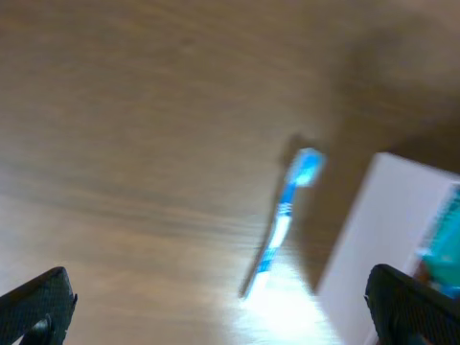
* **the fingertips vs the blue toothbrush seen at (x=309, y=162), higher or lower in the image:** lower
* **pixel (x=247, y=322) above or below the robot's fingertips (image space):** below
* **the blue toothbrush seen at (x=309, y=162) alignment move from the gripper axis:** right by 8.3 centimeters, down by 5.1 centimeters
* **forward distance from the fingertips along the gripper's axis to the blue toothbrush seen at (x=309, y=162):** 20.4 centimeters
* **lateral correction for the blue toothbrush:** right
